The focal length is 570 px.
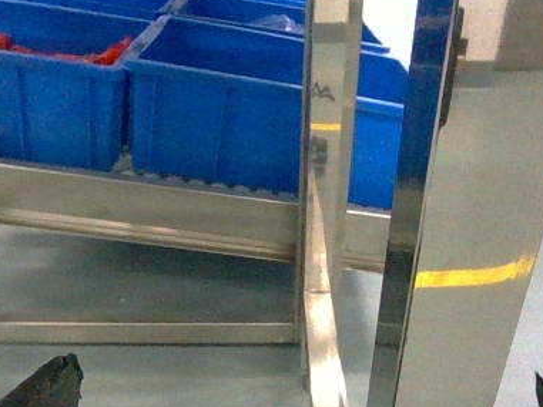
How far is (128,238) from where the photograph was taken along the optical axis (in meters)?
0.883

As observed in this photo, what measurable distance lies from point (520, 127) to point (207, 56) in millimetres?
1012

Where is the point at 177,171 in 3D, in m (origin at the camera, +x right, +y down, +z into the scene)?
(-0.146, -0.048, 0.883)

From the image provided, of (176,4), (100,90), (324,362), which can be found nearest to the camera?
(324,362)

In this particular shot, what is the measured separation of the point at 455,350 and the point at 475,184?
63 millimetres

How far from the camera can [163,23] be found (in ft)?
3.373

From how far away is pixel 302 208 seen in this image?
2.472 ft

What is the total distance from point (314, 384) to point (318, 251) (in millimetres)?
187

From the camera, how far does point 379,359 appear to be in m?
0.215

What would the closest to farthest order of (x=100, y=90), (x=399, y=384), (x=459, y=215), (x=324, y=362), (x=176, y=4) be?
(x=459, y=215)
(x=399, y=384)
(x=324, y=362)
(x=100, y=90)
(x=176, y=4)

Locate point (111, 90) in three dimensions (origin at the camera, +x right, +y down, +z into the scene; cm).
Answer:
(-22.7, -16.0, 81.3)

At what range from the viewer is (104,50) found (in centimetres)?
110.4

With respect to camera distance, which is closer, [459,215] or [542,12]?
[542,12]

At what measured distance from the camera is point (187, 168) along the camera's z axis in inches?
34.70

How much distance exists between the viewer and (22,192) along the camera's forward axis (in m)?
0.841

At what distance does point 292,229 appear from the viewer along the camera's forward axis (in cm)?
87.9

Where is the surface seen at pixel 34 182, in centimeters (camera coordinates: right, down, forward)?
(-34.9, -3.0, 83.3)

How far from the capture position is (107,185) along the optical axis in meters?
0.838

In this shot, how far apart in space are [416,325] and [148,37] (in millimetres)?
836

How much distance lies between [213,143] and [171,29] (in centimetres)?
32.8

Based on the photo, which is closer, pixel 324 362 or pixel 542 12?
pixel 542 12

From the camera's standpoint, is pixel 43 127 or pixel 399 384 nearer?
pixel 399 384

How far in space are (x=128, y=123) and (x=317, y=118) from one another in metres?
0.333
